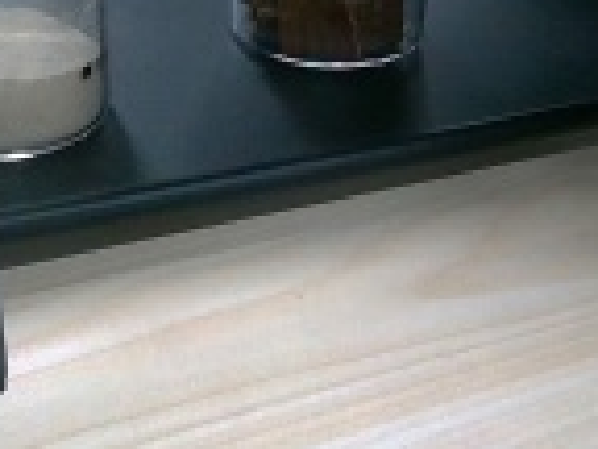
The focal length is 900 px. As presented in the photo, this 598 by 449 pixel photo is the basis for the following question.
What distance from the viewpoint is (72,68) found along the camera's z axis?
22.2 cm

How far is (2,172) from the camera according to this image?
222 mm

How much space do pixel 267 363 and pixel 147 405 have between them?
0.026 m

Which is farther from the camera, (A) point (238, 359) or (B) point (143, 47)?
(B) point (143, 47)

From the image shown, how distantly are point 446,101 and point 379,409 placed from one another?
11.9cm

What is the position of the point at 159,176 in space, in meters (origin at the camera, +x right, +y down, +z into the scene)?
(-0.035, -0.012, 0.226)

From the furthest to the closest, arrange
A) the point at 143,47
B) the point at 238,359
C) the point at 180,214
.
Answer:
the point at 143,47 > the point at 180,214 > the point at 238,359

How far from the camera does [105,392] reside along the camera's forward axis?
18.0 centimetres

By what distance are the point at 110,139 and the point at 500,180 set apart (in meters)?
0.108

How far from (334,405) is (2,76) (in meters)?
0.109

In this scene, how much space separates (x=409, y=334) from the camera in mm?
198

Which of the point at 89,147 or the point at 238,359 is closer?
the point at 238,359

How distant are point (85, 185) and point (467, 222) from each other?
0.319ft

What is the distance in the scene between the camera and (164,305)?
0.202 m

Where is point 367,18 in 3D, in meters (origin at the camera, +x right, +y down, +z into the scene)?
(0.021, -0.063, 0.273)

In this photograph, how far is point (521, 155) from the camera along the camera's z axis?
26.1cm

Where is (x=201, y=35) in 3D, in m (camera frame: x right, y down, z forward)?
(-0.032, -0.063, 0.297)

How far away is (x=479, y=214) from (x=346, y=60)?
71mm

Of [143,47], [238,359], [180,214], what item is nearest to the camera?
[238,359]

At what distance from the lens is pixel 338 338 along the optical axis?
196mm

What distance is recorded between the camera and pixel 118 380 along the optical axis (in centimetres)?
18.3

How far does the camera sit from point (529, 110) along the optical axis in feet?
0.883
